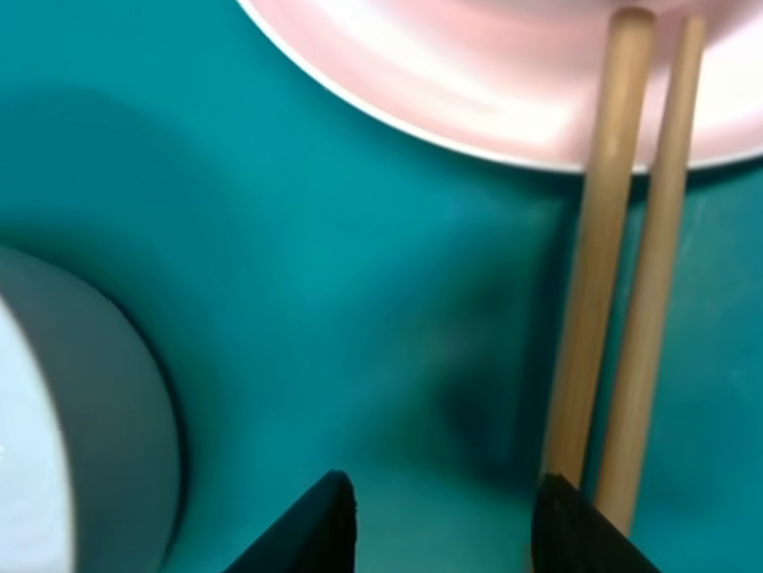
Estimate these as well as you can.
### The white bowl at column 7, row 440: nearer than 61 mm to the end effector's fingertips?
no

